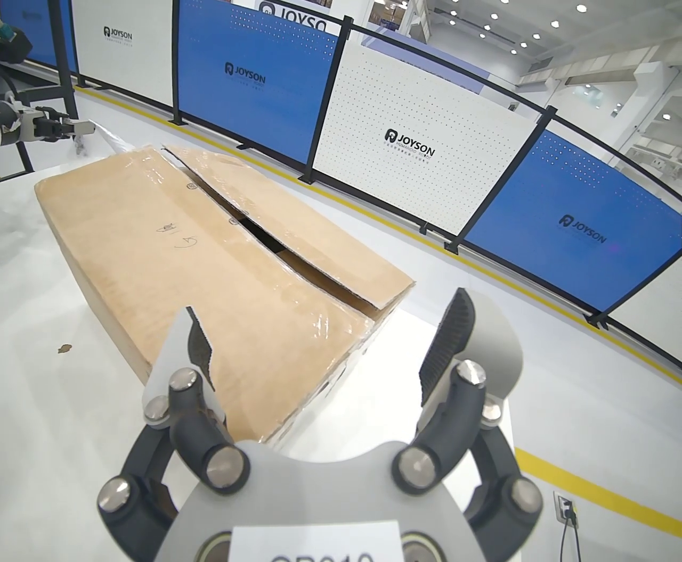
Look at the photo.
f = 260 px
Q1. hey which is further back, pixel (578, 191) or the cardboard box near (186, 240)
a) pixel (578, 191) b) the cardboard box near (186, 240)
A1. a) pixel (578, 191)

Q2. how far is it the small brown scrap near (63, 347) to pixel (428, 295)
a) 3 feet b) 1 foot c) 5 feet d) 2 feet
A2. c) 5 feet

Q3. What depth does the camera see the small brown scrap near (63, 347) at? A rough figure will do.
A3. 1 foot

Q4. How far away does pixel (479, 175) sit from the point where this was shot?
a) 6 feet b) 10 feet
A4. a) 6 feet

Q5. How much depth separates pixel (194, 195) from pixel (149, 82)?
a) 20 feet b) 12 feet c) 7 feet
A5. c) 7 feet

Q6. i need the depth for pixel (428, 295)
a) 6 feet b) 10 feet c) 17 feet d) 29 feet
A6. a) 6 feet

Q7. how much deeper in the frame is pixel (497, 201) than pixel (610, 426)
a) 1 foot b) 2 feet
A7. b) 2 feet

